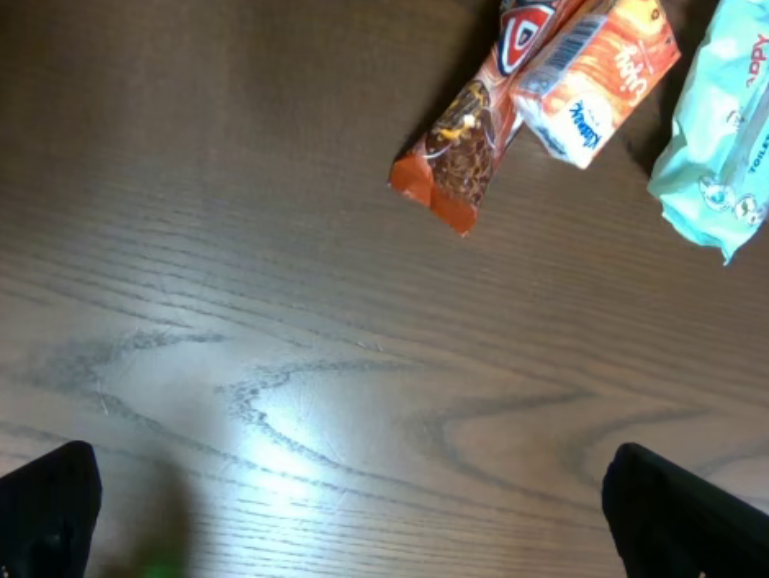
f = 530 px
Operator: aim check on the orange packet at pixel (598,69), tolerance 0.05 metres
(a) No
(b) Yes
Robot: (a) No
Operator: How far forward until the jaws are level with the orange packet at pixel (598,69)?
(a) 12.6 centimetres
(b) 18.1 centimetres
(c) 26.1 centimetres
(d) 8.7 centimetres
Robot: (b) 18.1 centimetres
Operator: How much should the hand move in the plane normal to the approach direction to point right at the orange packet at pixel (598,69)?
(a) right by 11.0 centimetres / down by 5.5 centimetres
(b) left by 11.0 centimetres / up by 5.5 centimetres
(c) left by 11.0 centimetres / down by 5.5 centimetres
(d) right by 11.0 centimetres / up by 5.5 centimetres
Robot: (d) right by 11.0 centimetres / up by 5.5 centimetres
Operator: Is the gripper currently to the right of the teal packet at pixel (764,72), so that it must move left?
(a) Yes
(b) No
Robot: (b) No
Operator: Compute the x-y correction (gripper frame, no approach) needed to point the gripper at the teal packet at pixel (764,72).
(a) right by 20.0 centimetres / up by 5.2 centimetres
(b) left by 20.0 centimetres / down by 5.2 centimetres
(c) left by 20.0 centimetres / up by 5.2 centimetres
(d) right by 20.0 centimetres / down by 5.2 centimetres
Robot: (a) right by 20.0 centimetres / up by 5.2 centimetres
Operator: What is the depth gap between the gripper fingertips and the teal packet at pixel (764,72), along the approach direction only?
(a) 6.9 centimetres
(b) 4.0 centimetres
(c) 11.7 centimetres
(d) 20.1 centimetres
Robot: (d) 20.1 centimetres
